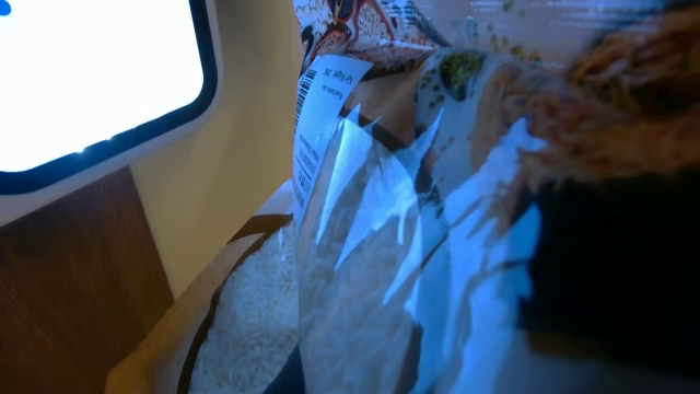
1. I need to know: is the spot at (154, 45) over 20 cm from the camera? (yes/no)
No
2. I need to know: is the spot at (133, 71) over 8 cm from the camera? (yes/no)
Yes
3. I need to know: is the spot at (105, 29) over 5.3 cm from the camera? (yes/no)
Yes
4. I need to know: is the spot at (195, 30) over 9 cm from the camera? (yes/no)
Yes
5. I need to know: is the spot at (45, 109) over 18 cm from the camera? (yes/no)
No
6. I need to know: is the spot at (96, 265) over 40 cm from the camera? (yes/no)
No
